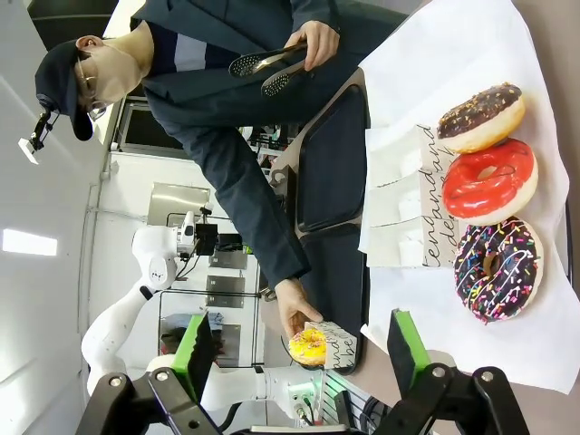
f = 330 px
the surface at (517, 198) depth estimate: 0.198 meters.
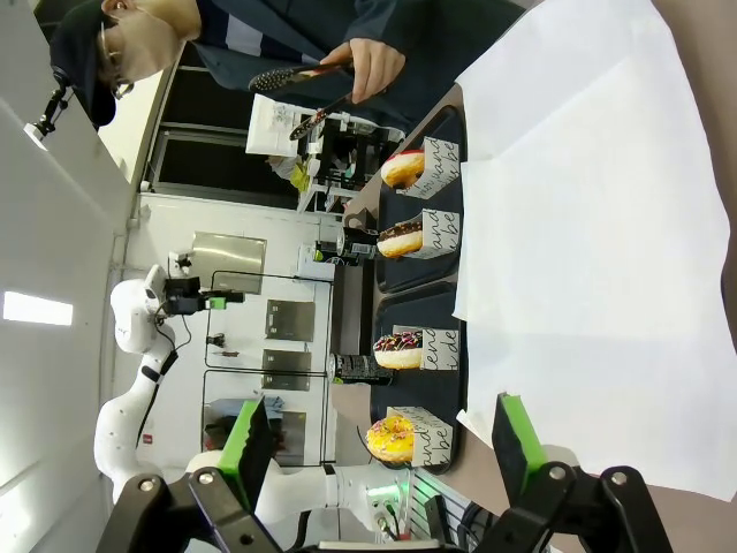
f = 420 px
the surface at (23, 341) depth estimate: 2.061 meters.
